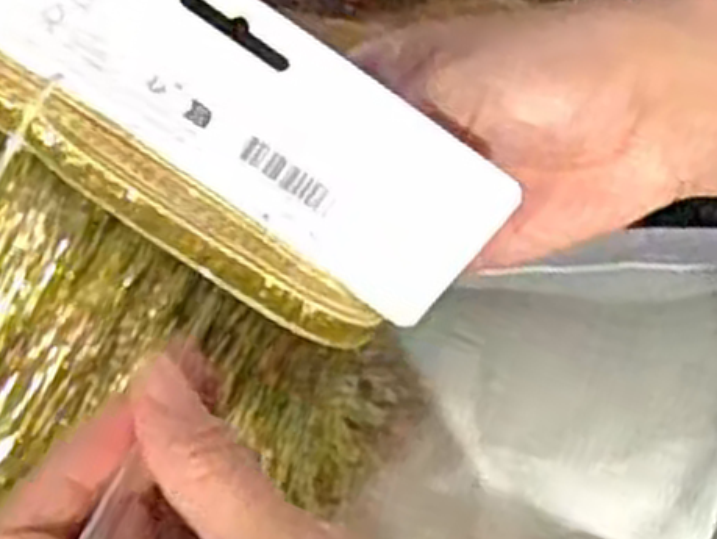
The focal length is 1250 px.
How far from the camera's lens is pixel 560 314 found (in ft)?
1.430

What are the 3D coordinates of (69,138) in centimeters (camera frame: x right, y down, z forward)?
(-7.6, -3.4, 32.3)

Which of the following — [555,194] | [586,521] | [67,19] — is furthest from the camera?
[586,521]

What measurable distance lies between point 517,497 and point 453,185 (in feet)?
0.435

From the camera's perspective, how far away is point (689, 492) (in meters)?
0.407

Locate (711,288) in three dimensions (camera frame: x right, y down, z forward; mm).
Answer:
(121, 6, 445)

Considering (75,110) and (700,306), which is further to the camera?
(700,306)

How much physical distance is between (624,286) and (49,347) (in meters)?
0.203

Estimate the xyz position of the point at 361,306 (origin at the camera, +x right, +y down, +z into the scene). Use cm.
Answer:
(0.1, 1.0, 34.0)

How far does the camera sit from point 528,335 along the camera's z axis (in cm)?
43.0

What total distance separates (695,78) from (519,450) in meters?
0.134

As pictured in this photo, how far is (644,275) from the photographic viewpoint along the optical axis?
0.451 metres

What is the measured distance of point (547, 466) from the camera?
409mm

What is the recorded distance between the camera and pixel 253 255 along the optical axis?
0.332m

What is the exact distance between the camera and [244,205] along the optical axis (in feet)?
1.107

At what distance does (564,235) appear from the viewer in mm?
368

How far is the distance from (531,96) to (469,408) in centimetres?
12.3

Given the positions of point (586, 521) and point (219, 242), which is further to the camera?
point (586, 521)

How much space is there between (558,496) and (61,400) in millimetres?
159

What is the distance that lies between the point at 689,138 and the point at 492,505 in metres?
0.136

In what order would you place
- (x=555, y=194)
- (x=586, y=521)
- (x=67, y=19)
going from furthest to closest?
(x=586, y=521) → (x=555, y=194) → (x=67, y=19)

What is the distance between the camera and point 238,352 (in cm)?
35.5

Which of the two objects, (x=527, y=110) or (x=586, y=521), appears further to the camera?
(x=586, y=521)
